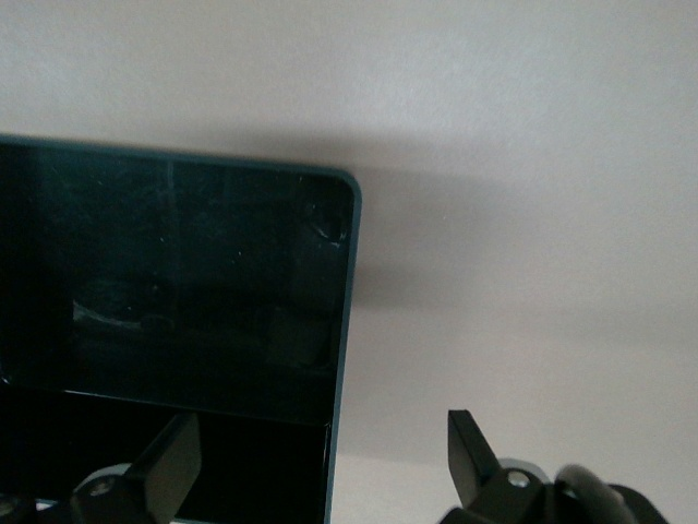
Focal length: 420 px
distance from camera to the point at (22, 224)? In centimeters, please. 34.0 centimeters.
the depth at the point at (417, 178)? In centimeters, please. 30.7 centimeters.
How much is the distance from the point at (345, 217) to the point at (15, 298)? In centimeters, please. 29.6 centimeters.
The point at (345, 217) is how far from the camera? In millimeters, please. 317 millimeters.
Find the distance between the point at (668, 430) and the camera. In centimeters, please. 35.3 centimeters.
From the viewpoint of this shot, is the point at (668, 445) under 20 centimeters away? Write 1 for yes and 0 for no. 0
